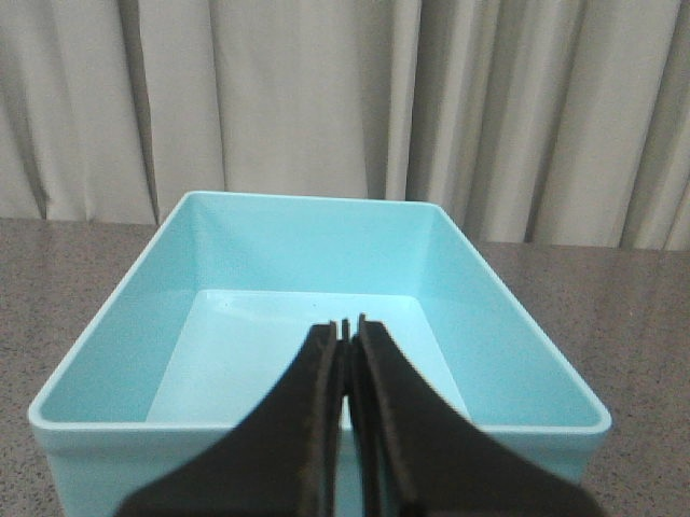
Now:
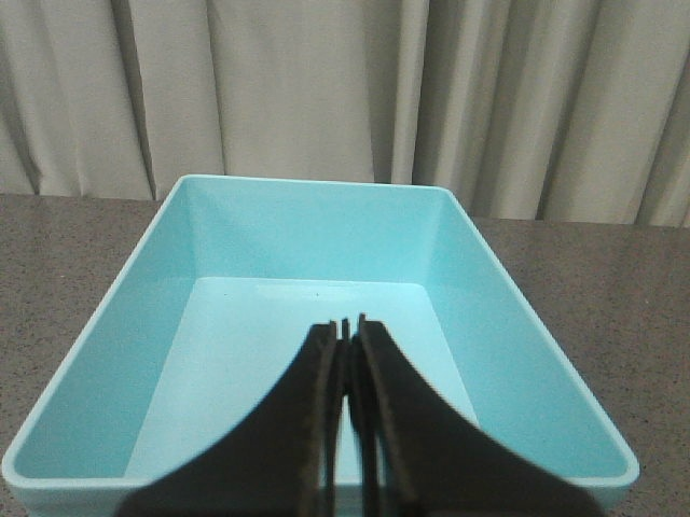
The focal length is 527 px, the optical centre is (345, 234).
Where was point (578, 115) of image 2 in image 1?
[560, 143]
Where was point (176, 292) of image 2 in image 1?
[180, 298]
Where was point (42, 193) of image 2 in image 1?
[50, 217]
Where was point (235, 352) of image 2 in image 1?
[236, 355]
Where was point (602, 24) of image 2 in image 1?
[578, 58]
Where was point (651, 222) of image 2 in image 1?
[635, 245]
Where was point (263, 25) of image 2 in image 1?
[264, 59]
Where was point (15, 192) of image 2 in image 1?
[24, 216]
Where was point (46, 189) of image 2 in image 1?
[54, 213]
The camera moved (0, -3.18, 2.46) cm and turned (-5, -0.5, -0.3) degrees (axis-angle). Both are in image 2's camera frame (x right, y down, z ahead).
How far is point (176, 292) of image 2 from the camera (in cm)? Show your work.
Match in image 1: (180, 298)
Lens distortion: small
Without the rotation = (180, 298) rotated by (5, 0.5, 0.3) degrees = (186, 251)
Parallax in y = 251 - 292 = -41 px
Pixels from centre = 251 - 234 = 17 px
Depth = (focal length * move down - pixels from centre * move ahead) / parallax = (527 * (-3.18) - 17 * 2.46) / (-41) = (-1675.86 - 41.82) / (-41) = -1717.68 / (-41) = 41.9 cm
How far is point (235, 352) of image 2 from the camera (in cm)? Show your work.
Match in image 1: (236, 355)
Lens distortion: small
Without the rotation = (236, 355) rotated by (5, 0.5, 0.3) degrees = (242, 307)
Parallax in y = 307 - 352 = -45 px
Pixels from centre = 307 - 234 = 73 px
Depth = (focal length * move down - pixels from centre * move ahead) / parallax = (527 * (-3.18) - 73 * 2.46) / (-45) = (-1675.86 - 179.58) / (-45) = -1855.44 / (-45) = 41.2 cm
